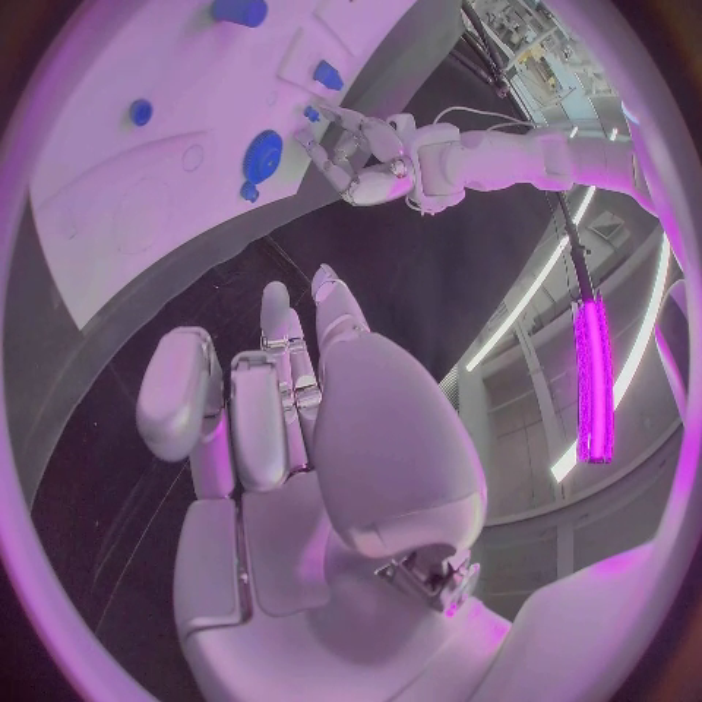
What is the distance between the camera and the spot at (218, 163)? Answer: ~15.2 cm.
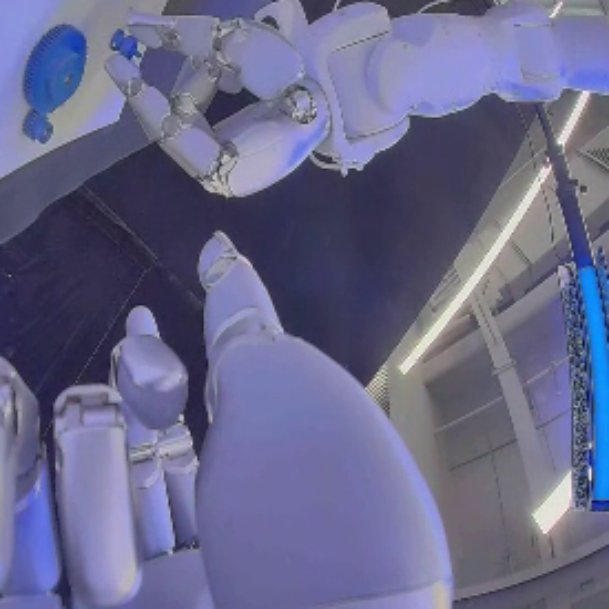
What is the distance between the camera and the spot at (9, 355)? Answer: ~47.9 cm.
